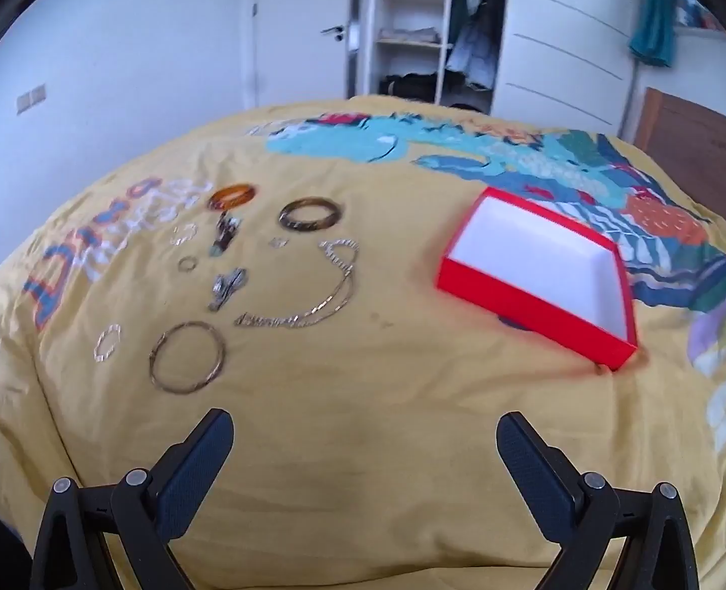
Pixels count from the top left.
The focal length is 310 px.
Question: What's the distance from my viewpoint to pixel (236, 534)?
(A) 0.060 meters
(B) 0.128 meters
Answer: B

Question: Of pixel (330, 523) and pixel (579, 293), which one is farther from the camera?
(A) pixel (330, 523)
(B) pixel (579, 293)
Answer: B

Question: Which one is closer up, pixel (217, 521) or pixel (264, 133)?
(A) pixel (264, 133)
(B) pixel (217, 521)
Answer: B

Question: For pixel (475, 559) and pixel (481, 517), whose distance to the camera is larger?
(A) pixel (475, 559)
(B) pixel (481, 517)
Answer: B

